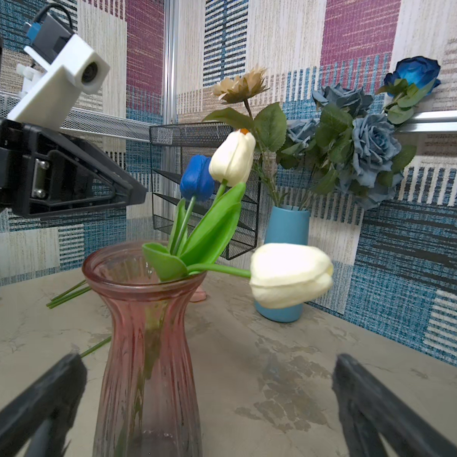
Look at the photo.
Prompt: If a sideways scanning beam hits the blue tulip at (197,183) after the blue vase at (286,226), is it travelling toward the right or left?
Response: Left

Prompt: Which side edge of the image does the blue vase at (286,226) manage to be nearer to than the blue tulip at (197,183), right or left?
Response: Right

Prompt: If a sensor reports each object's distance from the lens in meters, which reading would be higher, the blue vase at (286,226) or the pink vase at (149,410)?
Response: The blue vase

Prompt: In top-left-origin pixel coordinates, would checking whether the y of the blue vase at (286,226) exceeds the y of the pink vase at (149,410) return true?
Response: No

